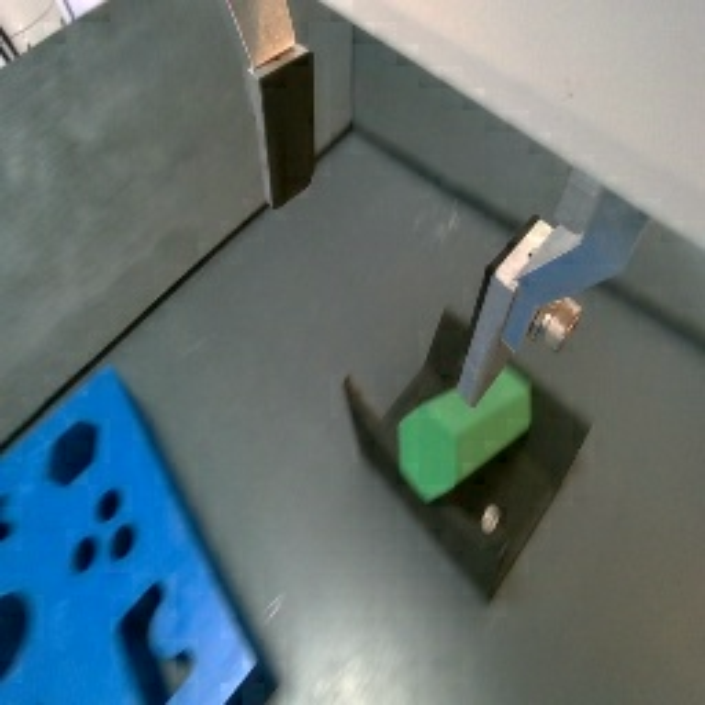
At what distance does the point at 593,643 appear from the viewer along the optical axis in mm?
254

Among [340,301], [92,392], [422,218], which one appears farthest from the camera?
[422,218]

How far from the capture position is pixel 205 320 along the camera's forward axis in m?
0.433

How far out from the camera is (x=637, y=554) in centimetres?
27.1

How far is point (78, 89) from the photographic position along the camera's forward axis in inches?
16.40

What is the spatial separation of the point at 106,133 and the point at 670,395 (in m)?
0.526

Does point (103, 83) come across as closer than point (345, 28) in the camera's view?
Yes

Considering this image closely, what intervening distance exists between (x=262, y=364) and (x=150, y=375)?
11.4cm

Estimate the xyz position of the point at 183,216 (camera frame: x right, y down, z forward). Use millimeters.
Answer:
(-171, -111, 456)

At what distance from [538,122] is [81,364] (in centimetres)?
45.9

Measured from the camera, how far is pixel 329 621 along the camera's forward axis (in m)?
0.285

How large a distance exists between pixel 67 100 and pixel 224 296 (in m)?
0.204

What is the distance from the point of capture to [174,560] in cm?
27.0

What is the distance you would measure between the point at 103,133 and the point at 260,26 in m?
0.391

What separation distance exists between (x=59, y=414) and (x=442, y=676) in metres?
0.319

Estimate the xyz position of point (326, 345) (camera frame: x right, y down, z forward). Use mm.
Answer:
(-16, -7, 391)

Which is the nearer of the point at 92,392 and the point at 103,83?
the point at 92,392

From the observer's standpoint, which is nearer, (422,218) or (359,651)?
(359,651)

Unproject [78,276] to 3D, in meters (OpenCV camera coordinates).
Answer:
(-0.261, -0.058, 0.420)

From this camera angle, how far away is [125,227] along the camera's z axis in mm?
435

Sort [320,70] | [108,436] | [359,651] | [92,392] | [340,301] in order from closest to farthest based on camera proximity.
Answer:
[359,651] → [108,436] → [92,392] → [340,301] → [320,70]

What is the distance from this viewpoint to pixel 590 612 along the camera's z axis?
10.27 inches

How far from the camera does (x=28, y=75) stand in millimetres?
401
